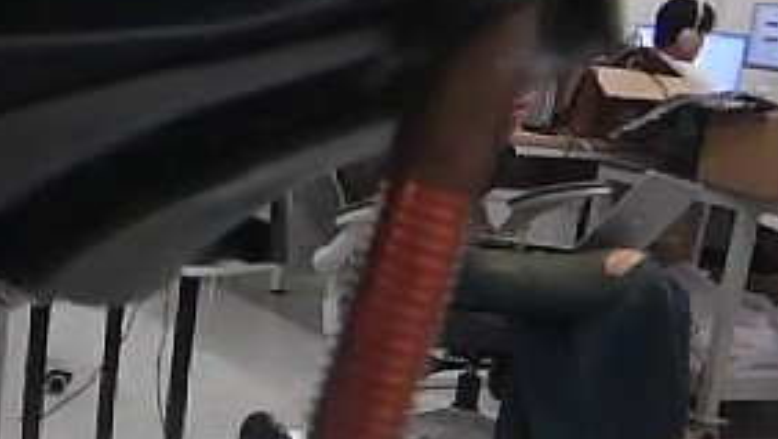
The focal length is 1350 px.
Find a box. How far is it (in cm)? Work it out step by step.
Location: (773, 155)
Opposite edges: (759, 198), (772, 113)
Size in the image = sqrt((772 - 759)^2 + (198 - 113)^2) = 86 px
Real size: about 21.4 cm
Distance = focal length * real size / size in the image = 1350 * 21.4 / 86 = 335.9 cm
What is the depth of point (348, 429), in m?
0.125
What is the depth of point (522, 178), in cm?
367.9
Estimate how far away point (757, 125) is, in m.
3.465
